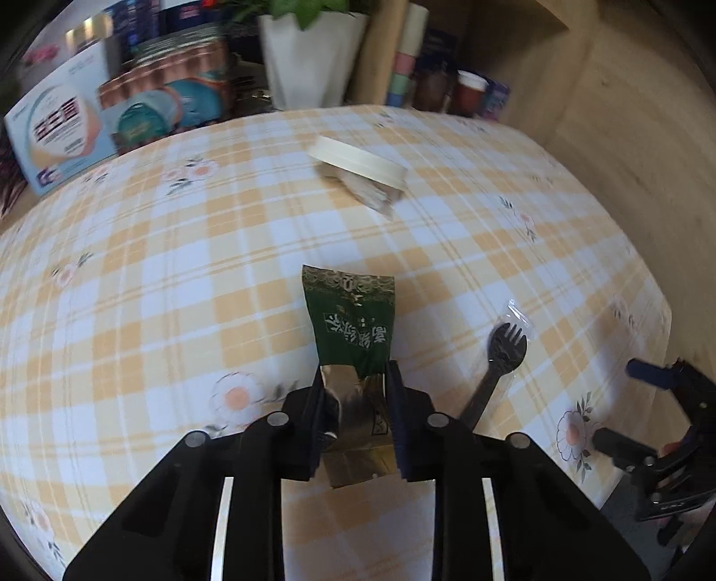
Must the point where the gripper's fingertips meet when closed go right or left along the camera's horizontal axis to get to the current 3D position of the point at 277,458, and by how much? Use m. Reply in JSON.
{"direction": "left", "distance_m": 0.022}

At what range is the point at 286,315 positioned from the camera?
16.1cm

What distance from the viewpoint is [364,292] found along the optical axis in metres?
0.142

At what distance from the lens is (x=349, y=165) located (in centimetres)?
17.6

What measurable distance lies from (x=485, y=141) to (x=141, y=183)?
499 millimetres

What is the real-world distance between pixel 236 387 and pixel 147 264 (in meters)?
0.123

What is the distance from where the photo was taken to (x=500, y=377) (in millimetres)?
157

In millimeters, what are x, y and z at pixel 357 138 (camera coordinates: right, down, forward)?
(1, -192, 294)

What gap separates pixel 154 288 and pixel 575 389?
32.4 cm

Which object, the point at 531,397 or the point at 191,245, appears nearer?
the point at 531,397

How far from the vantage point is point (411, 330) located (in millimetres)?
167

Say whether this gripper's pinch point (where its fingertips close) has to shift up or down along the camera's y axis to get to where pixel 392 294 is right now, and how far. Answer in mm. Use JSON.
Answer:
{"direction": "up", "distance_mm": 36}

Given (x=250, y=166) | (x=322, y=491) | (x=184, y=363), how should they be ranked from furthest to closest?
(x=250, y=166) → (x=184, y=363) → (x=322, y=491)

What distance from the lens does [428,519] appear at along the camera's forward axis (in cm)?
10.7

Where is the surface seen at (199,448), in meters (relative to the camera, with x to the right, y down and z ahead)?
(-0.045, 0.044, 0.061)

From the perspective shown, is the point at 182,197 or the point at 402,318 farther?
the point at 182,197

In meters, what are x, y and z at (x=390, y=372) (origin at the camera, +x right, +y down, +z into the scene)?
(0.014, 0.031, 0.110)

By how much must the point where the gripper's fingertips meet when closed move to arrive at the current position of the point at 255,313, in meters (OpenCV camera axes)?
(-0.060, -0.025, 0.028)

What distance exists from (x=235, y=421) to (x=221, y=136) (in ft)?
1.053

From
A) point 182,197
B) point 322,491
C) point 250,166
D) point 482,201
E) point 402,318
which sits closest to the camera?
point 322,491

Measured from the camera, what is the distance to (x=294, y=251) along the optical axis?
18.7 cm

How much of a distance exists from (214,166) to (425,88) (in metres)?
0.451

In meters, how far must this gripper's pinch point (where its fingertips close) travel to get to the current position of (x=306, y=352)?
0.034

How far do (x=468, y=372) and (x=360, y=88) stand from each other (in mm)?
471

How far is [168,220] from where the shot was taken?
7.41 inches

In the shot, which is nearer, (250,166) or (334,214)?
(334,214)

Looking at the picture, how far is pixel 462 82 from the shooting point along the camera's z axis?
0.409m
